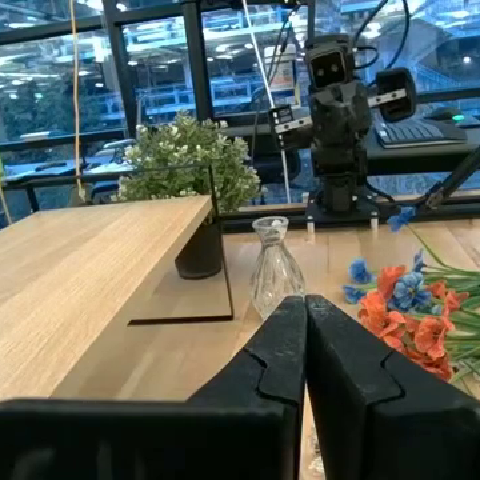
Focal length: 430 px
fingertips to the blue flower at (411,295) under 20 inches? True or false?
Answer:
True
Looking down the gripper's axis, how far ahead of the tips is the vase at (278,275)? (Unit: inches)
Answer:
12.8 inches
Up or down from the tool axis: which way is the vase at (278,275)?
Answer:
Down
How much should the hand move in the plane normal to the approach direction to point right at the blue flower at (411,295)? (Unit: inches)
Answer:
Right: 5.5 inches, then down: 5.1 inches
